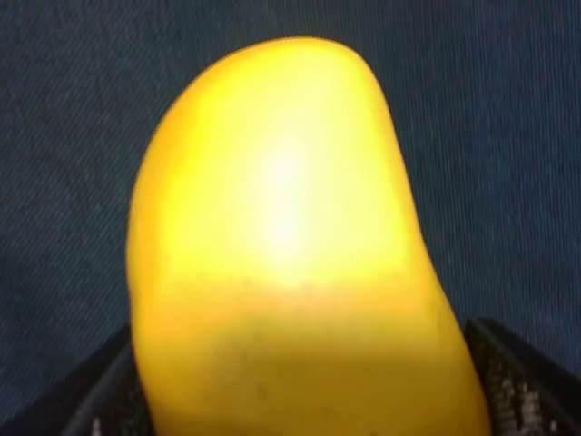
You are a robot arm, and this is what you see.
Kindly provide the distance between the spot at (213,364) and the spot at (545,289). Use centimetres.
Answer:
15.9
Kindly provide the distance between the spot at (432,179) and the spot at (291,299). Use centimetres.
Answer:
12.8
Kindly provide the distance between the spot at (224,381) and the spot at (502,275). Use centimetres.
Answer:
14.7
